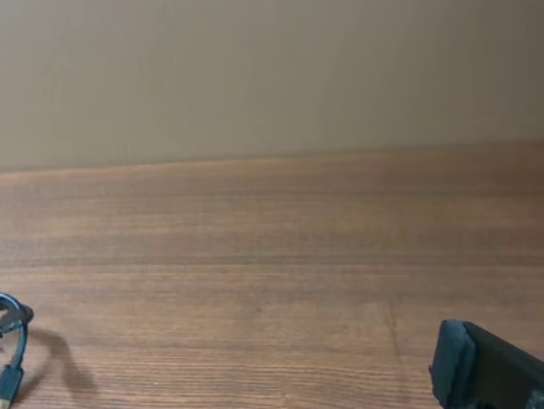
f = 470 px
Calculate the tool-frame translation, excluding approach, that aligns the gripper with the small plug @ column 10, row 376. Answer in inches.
Left by 5.8 inches, then down by 7.8 inches.
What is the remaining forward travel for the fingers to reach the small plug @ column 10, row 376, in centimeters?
Approximately 16.6 centimeters.
